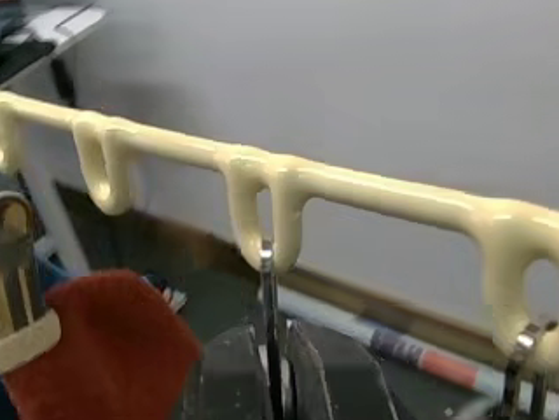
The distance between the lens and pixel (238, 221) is 11.9 cm.
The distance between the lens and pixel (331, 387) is 7.8 cm.
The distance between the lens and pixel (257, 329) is 9.3 cm.
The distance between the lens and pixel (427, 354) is 118.4 cm.
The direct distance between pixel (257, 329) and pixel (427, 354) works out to 114.5 cm.
